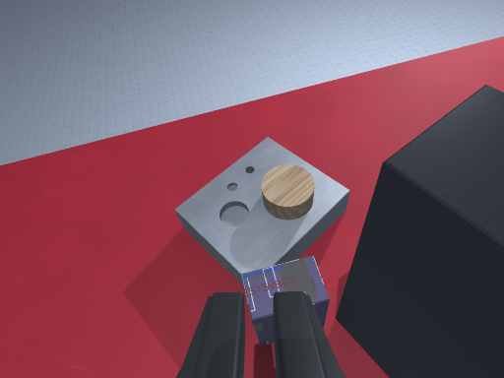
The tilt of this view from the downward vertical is 37°.
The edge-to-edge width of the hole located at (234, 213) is 2.6 cm.
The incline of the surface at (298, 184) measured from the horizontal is 0°.
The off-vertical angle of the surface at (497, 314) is 0°.
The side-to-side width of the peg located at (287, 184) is 4.3 cm.
